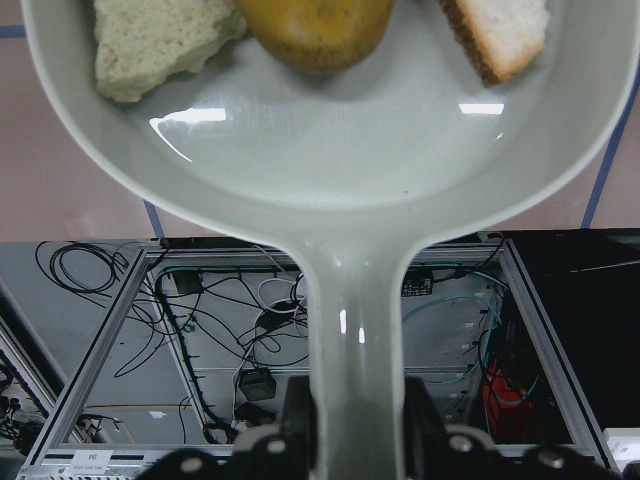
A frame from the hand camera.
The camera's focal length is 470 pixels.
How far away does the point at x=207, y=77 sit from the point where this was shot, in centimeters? About 20.1 cm
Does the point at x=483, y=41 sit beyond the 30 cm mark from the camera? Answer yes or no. No
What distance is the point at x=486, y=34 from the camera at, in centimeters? About 19.3 cm
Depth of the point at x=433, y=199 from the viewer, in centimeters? About 19.0 cm
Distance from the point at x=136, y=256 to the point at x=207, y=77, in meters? About 1.390 m
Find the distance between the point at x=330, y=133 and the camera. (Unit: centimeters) About 20.6 cm
